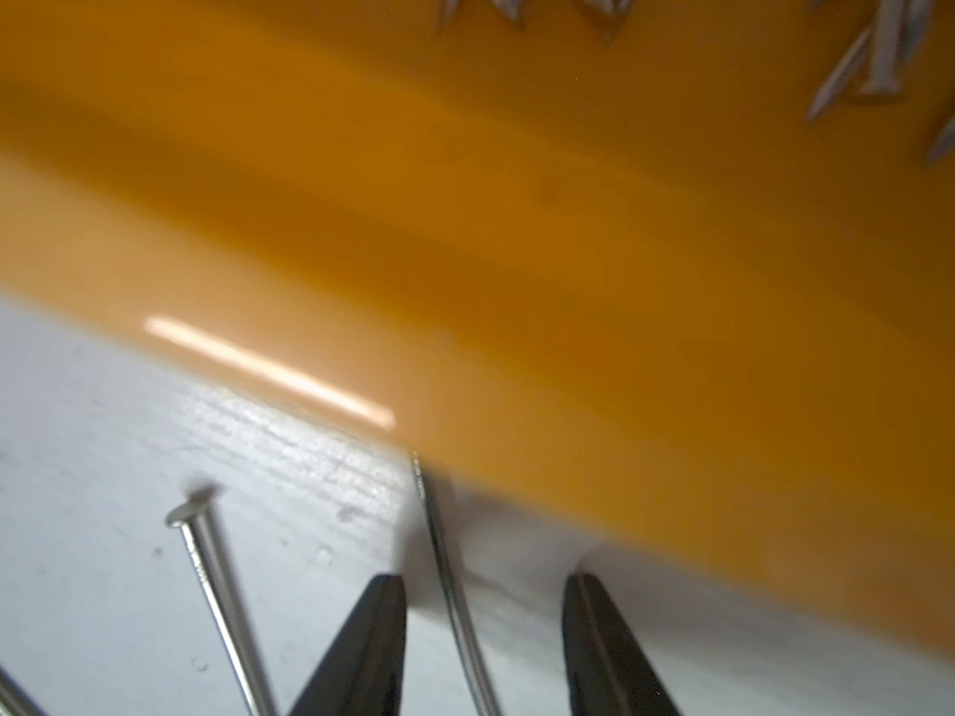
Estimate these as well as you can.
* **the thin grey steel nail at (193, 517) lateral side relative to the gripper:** left
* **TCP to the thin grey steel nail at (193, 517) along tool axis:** 0.8 cm
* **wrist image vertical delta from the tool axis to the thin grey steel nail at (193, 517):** 1.1 cm up
